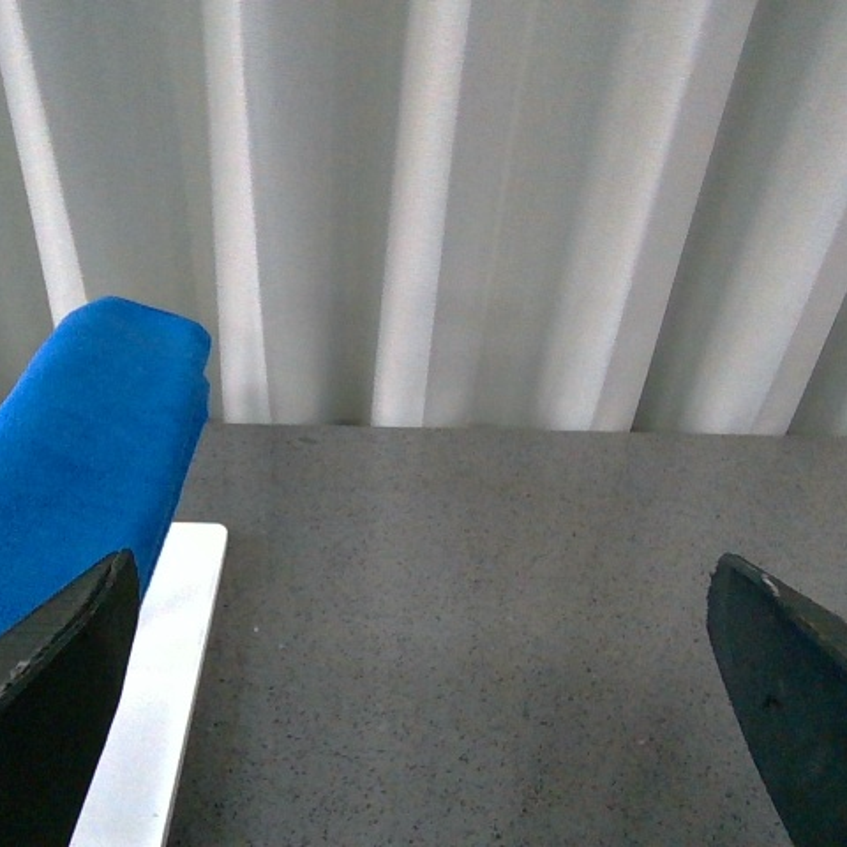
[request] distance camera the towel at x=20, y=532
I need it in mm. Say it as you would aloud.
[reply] Two hundred sixty-one millimetres.
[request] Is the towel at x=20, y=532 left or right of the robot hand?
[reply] Left.
